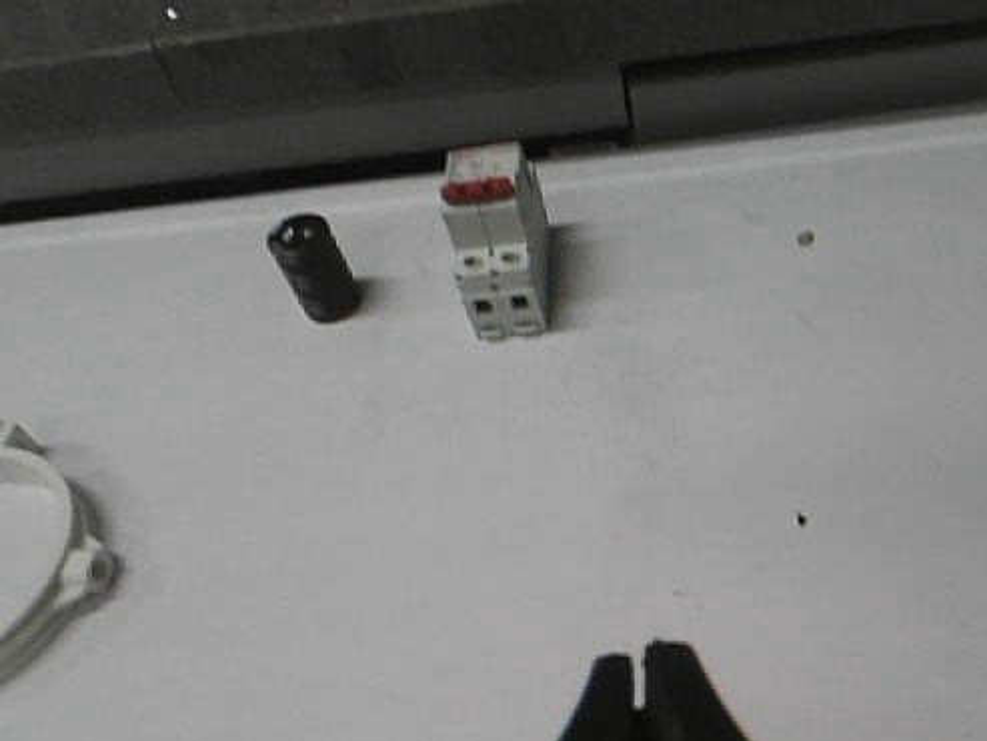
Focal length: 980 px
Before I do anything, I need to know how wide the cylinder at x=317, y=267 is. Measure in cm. Just about 3.0 centimetres.
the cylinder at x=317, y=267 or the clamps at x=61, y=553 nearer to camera the clamps
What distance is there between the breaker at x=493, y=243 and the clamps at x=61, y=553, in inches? I get 8.8 inches.
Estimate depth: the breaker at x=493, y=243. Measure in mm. The depth is 454 millimetres.
